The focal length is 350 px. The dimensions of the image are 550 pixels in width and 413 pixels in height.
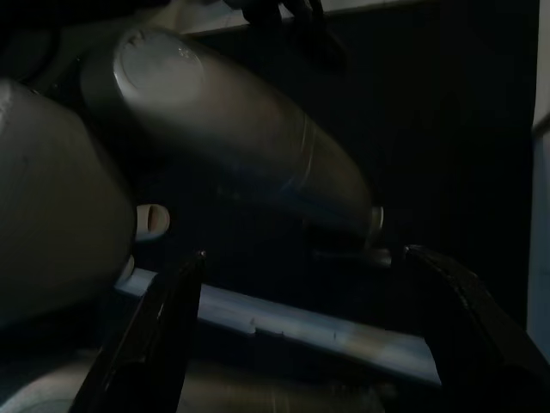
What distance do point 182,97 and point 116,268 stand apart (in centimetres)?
11.2

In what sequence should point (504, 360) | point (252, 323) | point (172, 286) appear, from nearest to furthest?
point (504, 360) → point (172, 286) → point (252, 323)

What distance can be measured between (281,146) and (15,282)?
0.585ft

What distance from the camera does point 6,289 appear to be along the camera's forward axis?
0.569 feet

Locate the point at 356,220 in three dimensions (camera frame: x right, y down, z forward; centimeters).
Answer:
(8.3, 1.4, 36.4)

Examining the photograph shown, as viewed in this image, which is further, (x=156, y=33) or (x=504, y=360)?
(x=156, y=33)

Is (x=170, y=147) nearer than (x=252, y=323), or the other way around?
(x=170, y=147)

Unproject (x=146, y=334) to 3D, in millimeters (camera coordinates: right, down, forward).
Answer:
(-26, 26, 70)

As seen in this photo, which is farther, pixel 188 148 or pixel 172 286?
pixel 188 148

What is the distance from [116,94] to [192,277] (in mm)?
161

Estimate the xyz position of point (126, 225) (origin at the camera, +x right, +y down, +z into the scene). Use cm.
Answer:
(-9.3, 1.2, 21.5)

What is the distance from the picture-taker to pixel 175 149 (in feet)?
0.765

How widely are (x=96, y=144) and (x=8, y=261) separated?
75mm

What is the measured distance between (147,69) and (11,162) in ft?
0.303

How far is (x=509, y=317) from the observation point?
7.7cm

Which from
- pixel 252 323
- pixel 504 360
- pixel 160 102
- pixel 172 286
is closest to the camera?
pixel 504 360

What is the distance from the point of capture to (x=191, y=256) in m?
0.105

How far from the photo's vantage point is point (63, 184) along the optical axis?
181 mm

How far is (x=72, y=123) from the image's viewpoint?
0.625 feet

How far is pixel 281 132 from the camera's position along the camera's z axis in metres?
0.254

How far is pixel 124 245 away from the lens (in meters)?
0.212

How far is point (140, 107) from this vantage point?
8.24 inches

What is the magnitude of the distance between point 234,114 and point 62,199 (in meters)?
0.113
